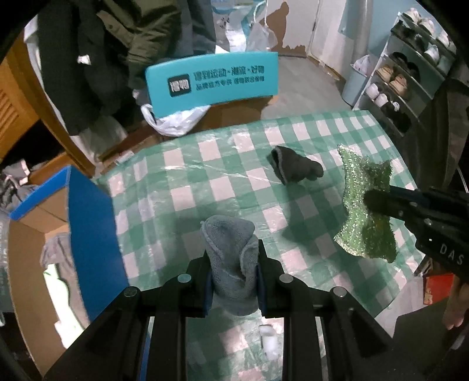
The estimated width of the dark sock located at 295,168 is 2 in.
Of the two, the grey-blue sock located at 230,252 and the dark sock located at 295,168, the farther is the dark sock.
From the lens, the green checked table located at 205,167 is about 11 in away.
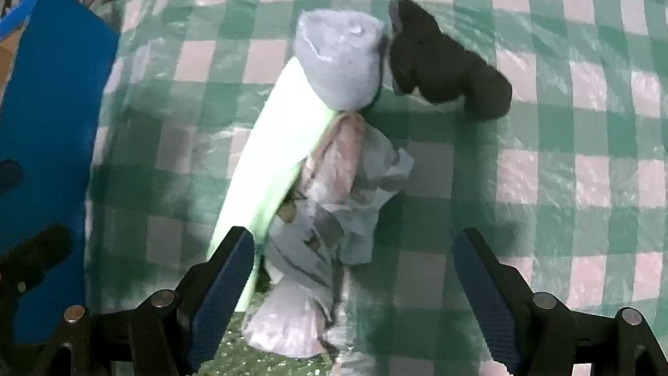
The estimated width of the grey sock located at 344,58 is 2 in.
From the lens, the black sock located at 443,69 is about 7 in away.
